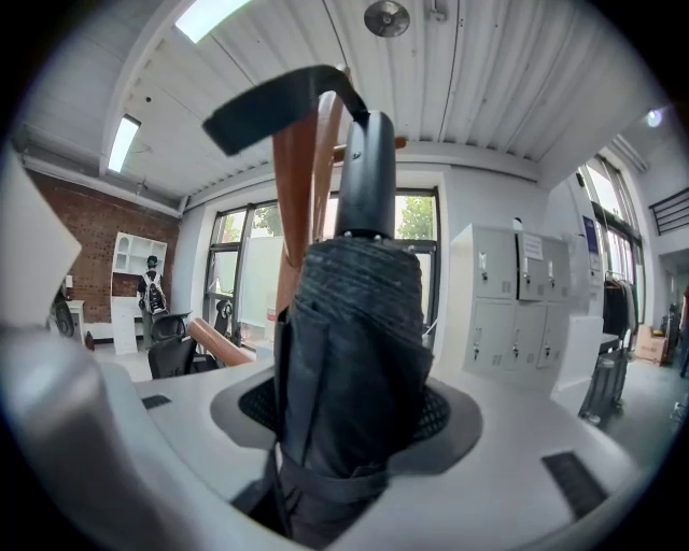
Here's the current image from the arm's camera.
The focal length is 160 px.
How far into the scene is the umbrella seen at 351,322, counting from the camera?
around 0.062 m
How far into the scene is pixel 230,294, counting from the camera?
around 2.275 m
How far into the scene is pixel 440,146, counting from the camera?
around 1.234 m
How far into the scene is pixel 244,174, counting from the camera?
around 1.833 m
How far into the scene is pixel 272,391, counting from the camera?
around 0.067 m
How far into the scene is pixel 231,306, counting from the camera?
around 2.116 m
